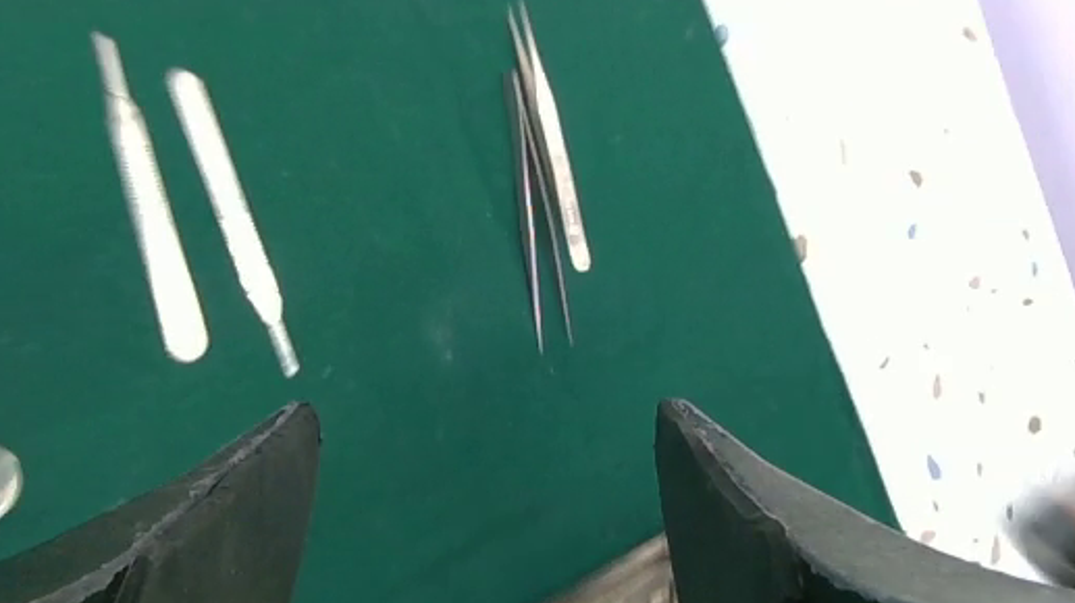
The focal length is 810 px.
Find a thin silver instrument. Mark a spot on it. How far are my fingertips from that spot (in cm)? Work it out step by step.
Where the fingertips would meet: at (488, 413), depth ~ 14.8 cm
Thin silver instrument: at (190, 94), depth ~ 31.4 cm
Forward = object depth - fingertip depth = 31.4 - 14.8 = 16.6 cm
Right of the fingertips ~ -12.5 cm
Down from the fingertips ~ -9.6 cm
Straight-line distance = sqrt(forward**2 + right**2 + down**2) = sqrt(16.6**2 + (-12.5)**2 + (-9.6)**2) = 22.9 cm
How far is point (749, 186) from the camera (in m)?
0.462
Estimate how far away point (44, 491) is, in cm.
27.2
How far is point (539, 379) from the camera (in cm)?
37.4
